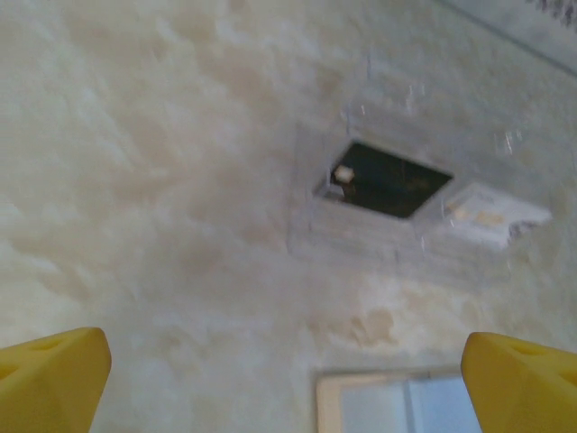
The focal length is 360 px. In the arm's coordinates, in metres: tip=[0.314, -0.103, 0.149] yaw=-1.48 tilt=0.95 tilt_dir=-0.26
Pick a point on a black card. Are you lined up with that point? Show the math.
Black card: pixel (388, 179)
Where the gripper would land if lowered vertically: (183, 360)
Gap right in the image ≈ 0.111 m
Gap up in the image ≈ 0.116 m
Image right, in the arm's axes = (cos(yaw), sin(yaw)) = (cos(-1.48), sin(-1.48)) = (0.091, -0.996)
Image up, in the arm's axes = (-sin(yaw), cos(yaw)) = (0.996, 0.091)
Move = gap right × image right + gap up × image up = 0.111 × (0.091, -0.996) + 0.116 × (0.996, 0.091) = (0.126, -0.100) m
New position = tip + move = (0.314, -0.103) + (0.126, -0.100) = (0.440, -0.203) m
Distance to move = √(0.126² + (-0.100)²) = 0.161 m
Lined up (within 0.02 m)? 0.161 ≥ 0.02, so no
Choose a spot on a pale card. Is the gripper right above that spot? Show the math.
Pale card: pixel (491, 209)
Where the gripper would land if lowered vertically: (183, 360)
Gap right in the image ≈ 0.204 m
Gap up in the image ≈ 0.109 m
Image right, in the arm's axes = (cos(yaw), sin(yaw)) = (cos(-1.48), sin(-1.48)) = (0.091, -0.996)
Image up, in the arm's axes = (-sin(yaw), cos(yaw)) = (0.996, 0.091)
Move = gap right × image right + gap up × image up = 0.204 × (0.091, -0.996) + 0.109 × (0.996, 0.091) = (0.127, -0.193) m
New position = tip + move = (0.314, -0.103) + (0.127, -0.193) = (0.441, -0.296) m
Distance to move = √(0.127² + (-0.193)²) = 0.231 m
Lined up (within 0.02 m)? 0.231 ≥ 0.02, so no
